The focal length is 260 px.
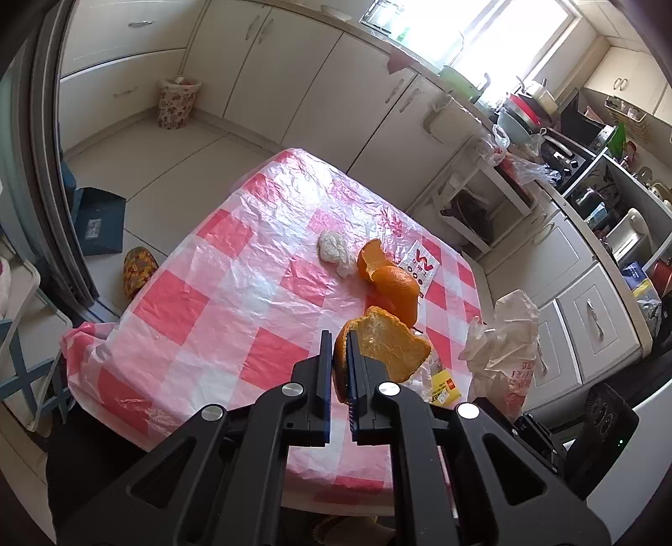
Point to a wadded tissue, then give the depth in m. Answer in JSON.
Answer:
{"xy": [334, 252], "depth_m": 0.338}

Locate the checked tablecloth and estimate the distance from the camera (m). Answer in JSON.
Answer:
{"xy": [219, 294], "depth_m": 0.233}

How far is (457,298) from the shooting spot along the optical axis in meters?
0.458

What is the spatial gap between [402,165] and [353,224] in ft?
2.925

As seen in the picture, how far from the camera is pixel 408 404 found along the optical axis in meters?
0.066

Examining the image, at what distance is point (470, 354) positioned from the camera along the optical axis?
0.656ft

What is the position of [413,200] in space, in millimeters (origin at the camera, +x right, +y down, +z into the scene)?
(407, -374, 1253)

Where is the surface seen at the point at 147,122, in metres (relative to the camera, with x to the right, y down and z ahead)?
(-0.976, -0.784, 0.910)

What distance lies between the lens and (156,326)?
0.588ft

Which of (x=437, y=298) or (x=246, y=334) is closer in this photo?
(x=246, y=334)

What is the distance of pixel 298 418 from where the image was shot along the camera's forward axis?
0.066m

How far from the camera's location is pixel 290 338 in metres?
0.248

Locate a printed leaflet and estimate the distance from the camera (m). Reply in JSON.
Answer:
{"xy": [422, 267], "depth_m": 0.447}

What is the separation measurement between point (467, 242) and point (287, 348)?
3.757 feet

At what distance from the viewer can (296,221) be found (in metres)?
0.355

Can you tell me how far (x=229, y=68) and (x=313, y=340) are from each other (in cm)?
134.2

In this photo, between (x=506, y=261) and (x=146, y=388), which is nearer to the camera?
(x=146, y=388)

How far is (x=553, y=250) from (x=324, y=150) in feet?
3.683

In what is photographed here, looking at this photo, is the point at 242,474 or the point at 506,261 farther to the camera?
the point at 506,261

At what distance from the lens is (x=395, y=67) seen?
0.815 meters
